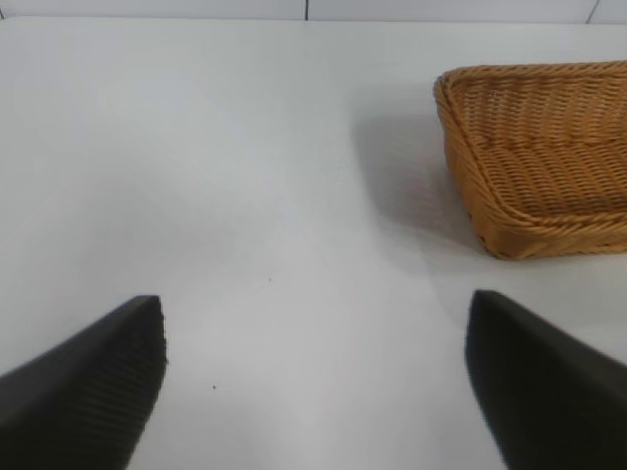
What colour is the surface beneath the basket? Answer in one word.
White

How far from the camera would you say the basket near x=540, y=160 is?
Its depth is about 51.1 cm.

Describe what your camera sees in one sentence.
An empty woven brown basket sits at the right on a plain white surface, with two blurry dark gripper fingers at the lower corners.

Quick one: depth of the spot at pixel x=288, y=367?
Roughly 38.3 cm from the viewpoint.

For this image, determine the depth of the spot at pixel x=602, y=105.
I'd say 50.8 cm.

